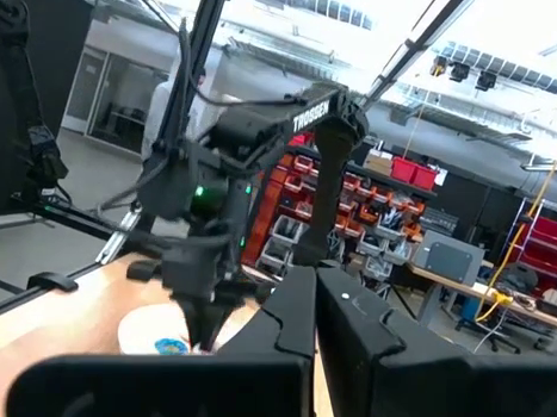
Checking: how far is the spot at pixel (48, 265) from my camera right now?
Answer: 2.3m
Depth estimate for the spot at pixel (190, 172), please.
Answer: 0.3m
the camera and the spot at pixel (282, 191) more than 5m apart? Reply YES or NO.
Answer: NO
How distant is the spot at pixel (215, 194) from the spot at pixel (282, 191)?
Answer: 2.1m
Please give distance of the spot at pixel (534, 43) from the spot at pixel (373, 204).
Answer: 2.4m
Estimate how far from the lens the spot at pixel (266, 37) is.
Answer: 4.5m
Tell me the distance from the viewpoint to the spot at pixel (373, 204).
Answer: 2.3m
